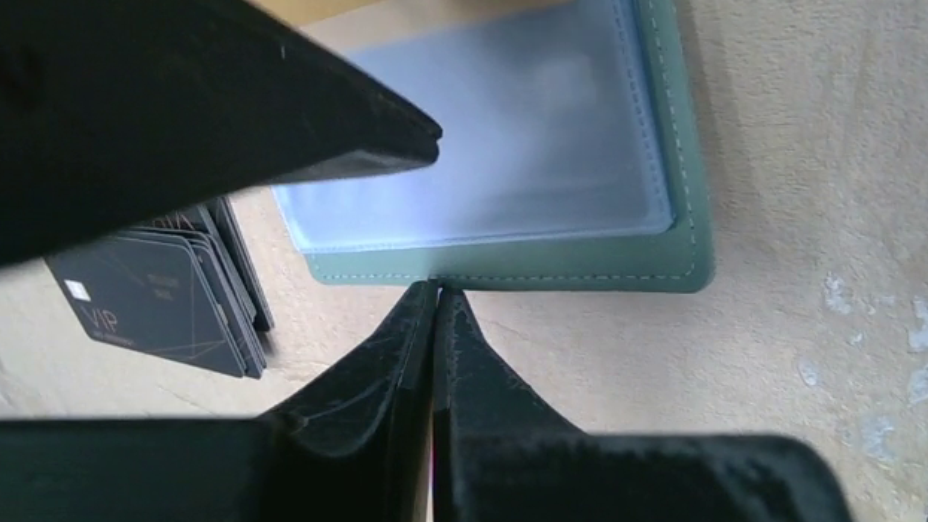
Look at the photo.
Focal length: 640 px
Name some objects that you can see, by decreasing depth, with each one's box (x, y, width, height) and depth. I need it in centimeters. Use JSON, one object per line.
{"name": "black card", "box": [46, 236, 198, 141], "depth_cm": 21.9}
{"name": "black card", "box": [207, 197, 67, 134], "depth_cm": 19.1}

